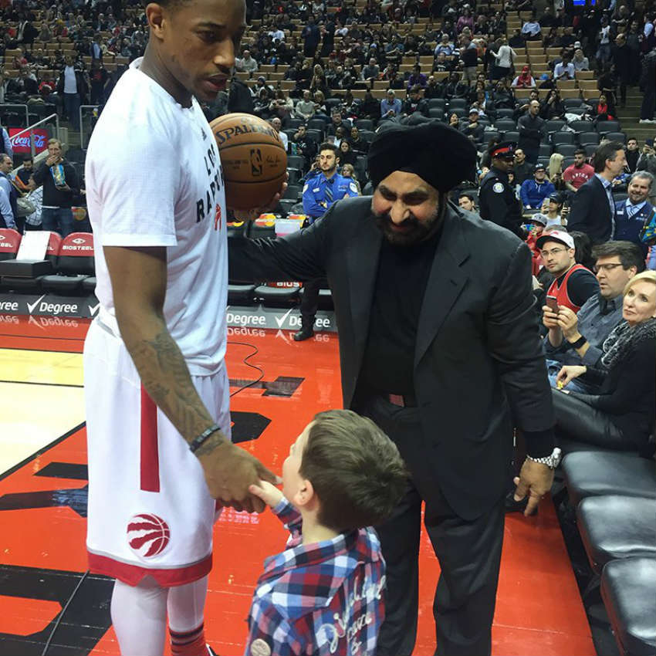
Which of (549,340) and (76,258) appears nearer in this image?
(549,340)

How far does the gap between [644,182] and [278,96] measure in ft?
32.8

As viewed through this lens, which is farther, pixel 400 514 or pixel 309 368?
pixel 309 368

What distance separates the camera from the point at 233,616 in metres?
2.82

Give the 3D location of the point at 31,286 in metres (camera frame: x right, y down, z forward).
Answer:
(-3.22, -0.45, 8.05)

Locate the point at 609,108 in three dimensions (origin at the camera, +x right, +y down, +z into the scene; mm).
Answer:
(5231, -4083, 13805)

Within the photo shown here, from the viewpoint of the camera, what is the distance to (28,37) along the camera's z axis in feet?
65.4

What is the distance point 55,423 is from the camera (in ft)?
15.9

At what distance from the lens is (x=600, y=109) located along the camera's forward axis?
43.5ft

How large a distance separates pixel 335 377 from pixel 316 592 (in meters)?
4.38

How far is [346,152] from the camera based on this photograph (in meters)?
12.0

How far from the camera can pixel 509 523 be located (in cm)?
368

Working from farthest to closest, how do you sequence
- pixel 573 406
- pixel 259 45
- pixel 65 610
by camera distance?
1. pixel 259 45
2. pixel 573 406
3. pixel 65 610

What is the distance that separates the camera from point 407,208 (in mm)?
1884

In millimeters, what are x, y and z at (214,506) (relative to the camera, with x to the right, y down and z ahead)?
(-283, 445, 1848)

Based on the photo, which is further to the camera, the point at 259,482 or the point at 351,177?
the point at 351,177

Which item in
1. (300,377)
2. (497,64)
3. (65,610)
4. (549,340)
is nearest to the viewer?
(65,610)

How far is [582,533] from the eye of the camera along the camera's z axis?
2.81 m

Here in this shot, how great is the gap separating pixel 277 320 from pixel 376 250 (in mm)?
5432

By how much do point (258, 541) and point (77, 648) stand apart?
990 millimetres

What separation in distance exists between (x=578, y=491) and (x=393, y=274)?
5.06 feet

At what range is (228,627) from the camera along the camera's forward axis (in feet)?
9.03

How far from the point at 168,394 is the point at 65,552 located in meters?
2.18
